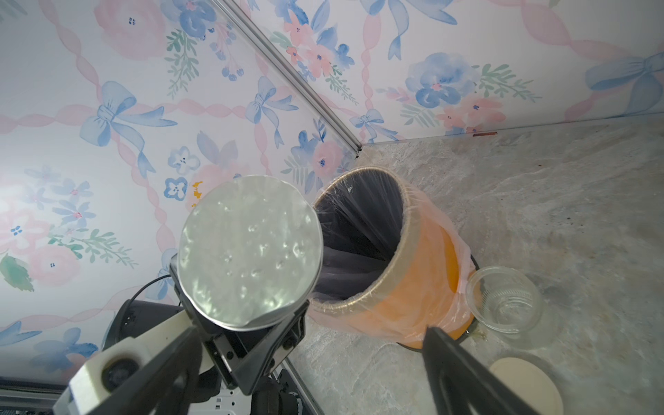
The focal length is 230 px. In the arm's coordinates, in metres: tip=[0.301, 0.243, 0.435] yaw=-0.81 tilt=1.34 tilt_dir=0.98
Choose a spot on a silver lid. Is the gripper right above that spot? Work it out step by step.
Silver lid: pixel (249, 251)
Going straight down, the gripper lands: below the image
Gap right in the image ≈ -0.031 m
Gap up in the image ≈ 0.044 m
Image right, in the arm's axes = (cos(yaw), sin(yaw)) = (cos(-0.81), sin(-0.81)) = (0.689, -0.724)
Image up, in the arm's axes = (-sin(yaw), cos(yaw)) = (0.724, 0.689)
Move = gap right × image right + gap up × image up = -0.031 × (0.689, -0.724) + 0.044 × (0.724, 0.689) = (0.010, 0.053) m
Target = tip + move = (0.301, 0.243) + (0.010, 0.053) = (0.311, 0.296) m
Distance to move = √(0.010² + 0.053²) = 0.054 m
Lined up (within 0.02 m)? 0.054 ≥ 0.02, so no
